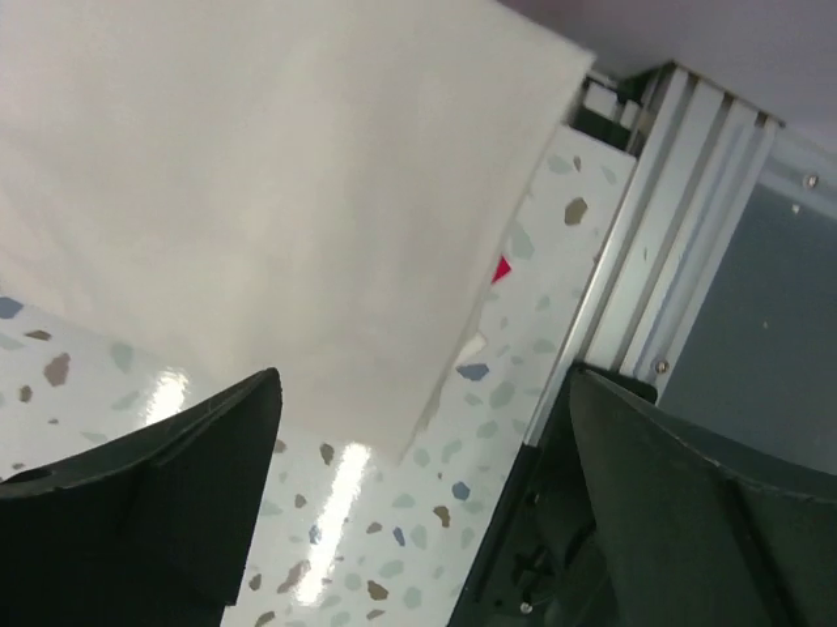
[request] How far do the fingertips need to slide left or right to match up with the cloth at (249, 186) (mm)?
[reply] Left: 94 mm.
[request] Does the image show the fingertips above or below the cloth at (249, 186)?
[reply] Below.
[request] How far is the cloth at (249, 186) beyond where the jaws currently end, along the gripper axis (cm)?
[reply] 14.6 cm.
